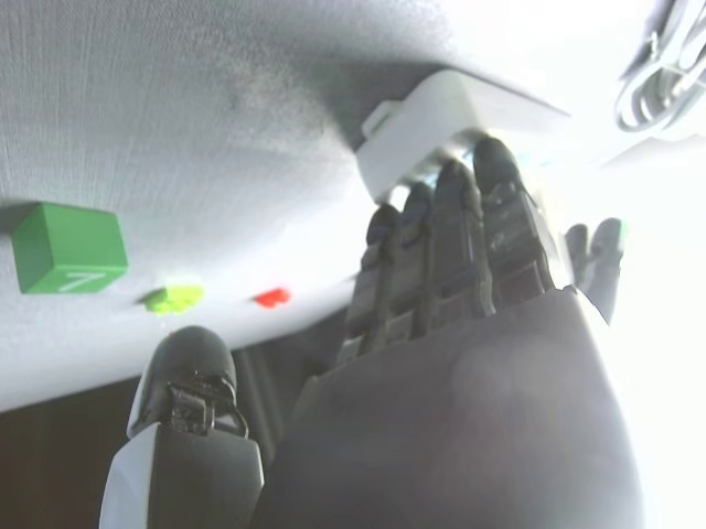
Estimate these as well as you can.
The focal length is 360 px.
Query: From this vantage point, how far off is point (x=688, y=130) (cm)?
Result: 25.5
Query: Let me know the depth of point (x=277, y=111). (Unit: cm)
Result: 13.8
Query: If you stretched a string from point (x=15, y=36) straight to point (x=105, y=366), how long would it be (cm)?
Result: 43.8
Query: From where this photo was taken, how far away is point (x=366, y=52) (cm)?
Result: 13.1
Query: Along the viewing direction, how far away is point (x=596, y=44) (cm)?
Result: 19.0
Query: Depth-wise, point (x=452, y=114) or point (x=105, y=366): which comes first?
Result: point (x=452, y=114)
